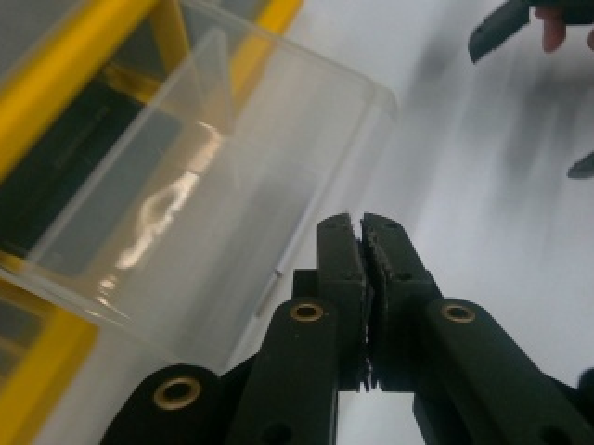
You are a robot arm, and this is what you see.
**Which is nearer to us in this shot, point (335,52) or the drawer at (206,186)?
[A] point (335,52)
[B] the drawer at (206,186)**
B

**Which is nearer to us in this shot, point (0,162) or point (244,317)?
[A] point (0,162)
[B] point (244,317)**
A

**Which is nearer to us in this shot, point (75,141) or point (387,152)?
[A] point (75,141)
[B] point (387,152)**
A

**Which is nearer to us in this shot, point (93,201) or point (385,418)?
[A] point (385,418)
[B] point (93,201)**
B

